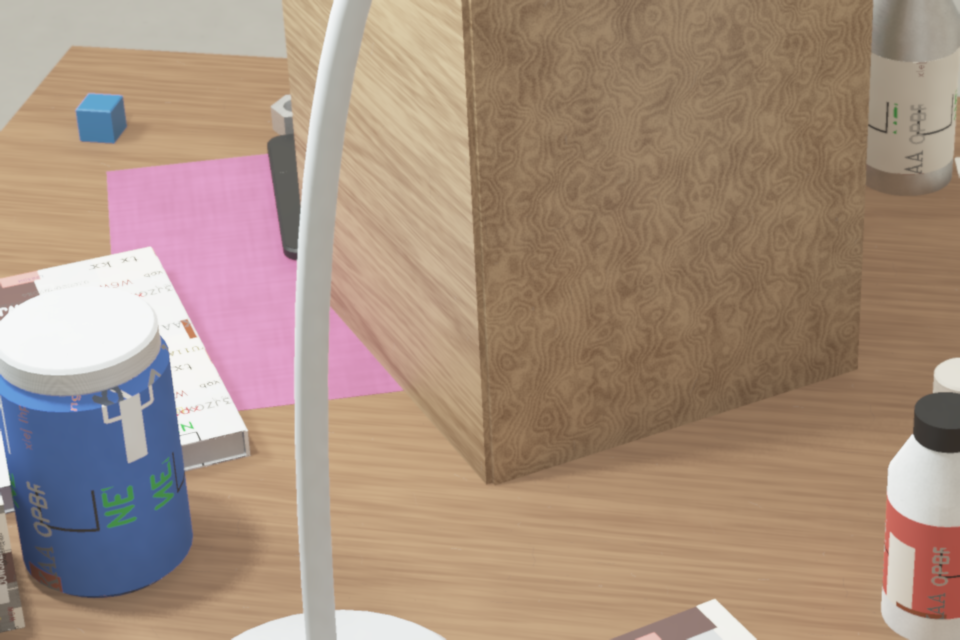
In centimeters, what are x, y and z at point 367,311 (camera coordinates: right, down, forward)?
(-6.2, -0.5, 136.2)

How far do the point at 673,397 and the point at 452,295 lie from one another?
0.138 m

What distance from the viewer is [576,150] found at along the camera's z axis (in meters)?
1.187

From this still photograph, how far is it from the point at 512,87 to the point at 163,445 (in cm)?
23.6

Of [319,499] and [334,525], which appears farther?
[334,525]

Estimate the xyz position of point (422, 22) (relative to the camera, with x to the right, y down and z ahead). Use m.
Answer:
(-0.027, -0.141, 1.173)

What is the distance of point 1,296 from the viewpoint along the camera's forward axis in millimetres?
1413

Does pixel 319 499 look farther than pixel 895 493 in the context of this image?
No

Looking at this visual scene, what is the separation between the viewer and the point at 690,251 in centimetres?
124.9

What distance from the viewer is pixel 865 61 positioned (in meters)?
1.243

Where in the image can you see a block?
(101, 118)

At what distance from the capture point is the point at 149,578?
3.914 feet

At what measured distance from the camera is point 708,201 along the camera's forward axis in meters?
1.239

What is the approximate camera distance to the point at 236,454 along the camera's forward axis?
1294mm

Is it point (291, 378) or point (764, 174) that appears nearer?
point (764, 174)

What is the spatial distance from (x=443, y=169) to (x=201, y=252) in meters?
0.320

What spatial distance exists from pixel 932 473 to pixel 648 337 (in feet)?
0.685

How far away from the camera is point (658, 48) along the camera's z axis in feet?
3.876
